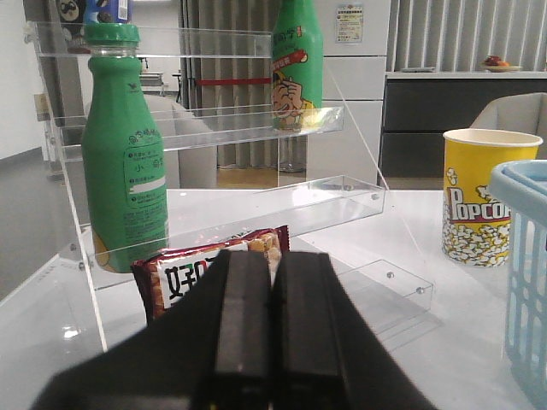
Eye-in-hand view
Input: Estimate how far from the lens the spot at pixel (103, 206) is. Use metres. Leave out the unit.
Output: 0.350
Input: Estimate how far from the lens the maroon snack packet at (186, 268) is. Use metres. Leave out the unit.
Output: 0.338
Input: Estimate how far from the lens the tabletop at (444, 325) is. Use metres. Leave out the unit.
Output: 0.463
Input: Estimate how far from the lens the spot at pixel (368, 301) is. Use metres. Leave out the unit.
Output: 0.509
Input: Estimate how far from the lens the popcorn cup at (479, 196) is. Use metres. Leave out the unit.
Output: 0.557
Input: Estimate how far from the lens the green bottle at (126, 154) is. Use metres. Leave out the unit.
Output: 0.338
